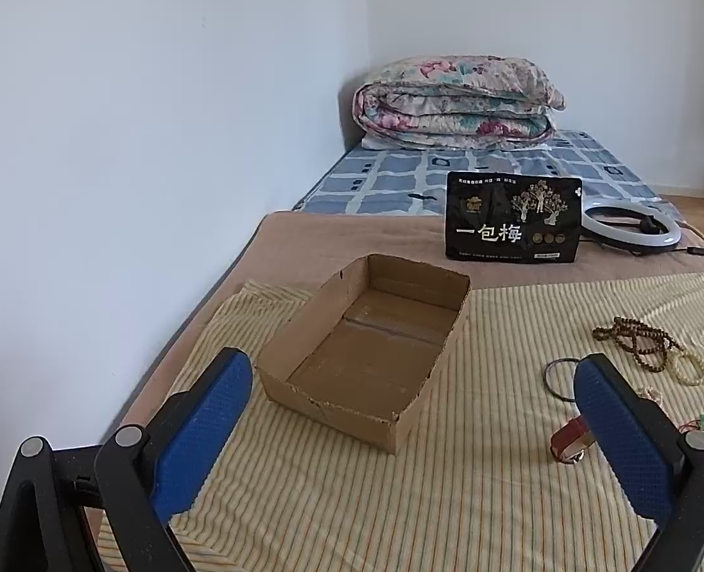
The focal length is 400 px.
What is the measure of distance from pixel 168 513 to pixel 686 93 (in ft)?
7.395

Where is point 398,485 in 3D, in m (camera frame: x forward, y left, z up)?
(0.344, -0.038, -0.192)

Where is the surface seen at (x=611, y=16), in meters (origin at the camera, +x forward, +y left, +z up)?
(1.182, -1.141, 1.206)

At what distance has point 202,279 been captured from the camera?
64.3 centimetres

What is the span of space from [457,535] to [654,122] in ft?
6.661

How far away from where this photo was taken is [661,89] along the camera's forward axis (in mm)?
1289

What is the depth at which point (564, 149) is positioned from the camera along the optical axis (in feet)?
4.184

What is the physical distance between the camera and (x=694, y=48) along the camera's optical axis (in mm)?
1097

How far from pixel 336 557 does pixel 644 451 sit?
1.016 feet

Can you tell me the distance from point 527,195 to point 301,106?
2.159 feet

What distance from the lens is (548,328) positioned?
48.9cm

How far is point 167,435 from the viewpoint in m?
0.080

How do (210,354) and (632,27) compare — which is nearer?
(210,354)

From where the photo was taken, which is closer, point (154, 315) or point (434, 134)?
point (154, 315)

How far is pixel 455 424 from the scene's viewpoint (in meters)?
0.392

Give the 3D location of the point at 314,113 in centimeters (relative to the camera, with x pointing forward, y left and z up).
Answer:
(106.6, 12.0, 49.4)

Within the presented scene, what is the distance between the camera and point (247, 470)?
0.371 metres

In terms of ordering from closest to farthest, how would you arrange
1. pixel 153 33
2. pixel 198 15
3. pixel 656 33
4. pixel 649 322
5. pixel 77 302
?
1. pixel 77 302
2. pixel 153 33
3. pixel 649 322
4. pixel 198 15
5. pixel 656 33

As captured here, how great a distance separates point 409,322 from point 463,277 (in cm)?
9.5

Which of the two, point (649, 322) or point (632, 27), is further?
point (632, 27)

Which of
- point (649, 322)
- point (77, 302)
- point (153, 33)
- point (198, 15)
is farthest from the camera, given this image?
point (198, 15)

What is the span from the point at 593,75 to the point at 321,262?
161.2cm

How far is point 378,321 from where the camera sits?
1.767ft
